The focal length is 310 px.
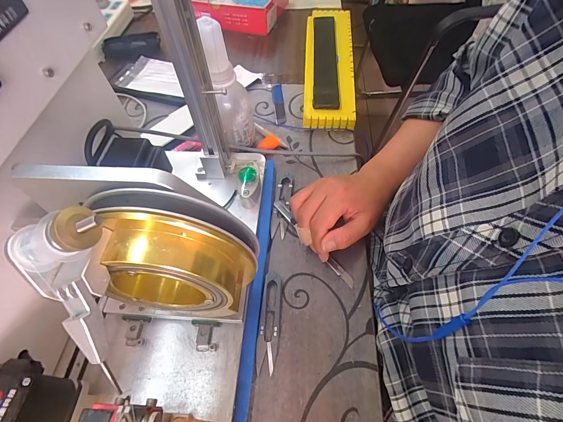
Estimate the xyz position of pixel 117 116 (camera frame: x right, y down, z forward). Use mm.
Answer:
(-197, -113, 367)

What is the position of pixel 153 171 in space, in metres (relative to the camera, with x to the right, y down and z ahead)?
(-0.075, -0.023, 0.179)

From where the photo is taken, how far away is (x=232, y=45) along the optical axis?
60.6 centimetres

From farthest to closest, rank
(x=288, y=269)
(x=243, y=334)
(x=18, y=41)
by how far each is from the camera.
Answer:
(x=288, y=269) > (x=243, y=334) > (x=18, y=41)

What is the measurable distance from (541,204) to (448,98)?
0.250 metres

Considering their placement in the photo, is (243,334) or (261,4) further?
(261,4)

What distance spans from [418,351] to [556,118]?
18.4 cm

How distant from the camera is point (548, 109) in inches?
7.64

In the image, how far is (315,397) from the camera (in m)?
0.294

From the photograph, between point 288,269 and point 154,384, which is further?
point 288,269

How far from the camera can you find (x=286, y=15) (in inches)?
26.01

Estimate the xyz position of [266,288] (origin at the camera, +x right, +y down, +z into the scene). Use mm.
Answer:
(-17, 87, 348)

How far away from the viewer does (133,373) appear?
0.952 feet

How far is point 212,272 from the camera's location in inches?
7.20

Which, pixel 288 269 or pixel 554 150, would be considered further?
pixel 288 269

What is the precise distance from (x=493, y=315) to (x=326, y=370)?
180 mm

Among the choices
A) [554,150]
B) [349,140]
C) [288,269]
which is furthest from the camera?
[349,140]

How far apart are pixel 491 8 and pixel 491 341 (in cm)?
86.7

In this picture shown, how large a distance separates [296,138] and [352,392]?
348mm

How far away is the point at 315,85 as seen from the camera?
492 mm

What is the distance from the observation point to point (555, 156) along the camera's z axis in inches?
7.14

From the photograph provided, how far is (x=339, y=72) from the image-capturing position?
0.523 metres

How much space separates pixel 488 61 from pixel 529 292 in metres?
0.184
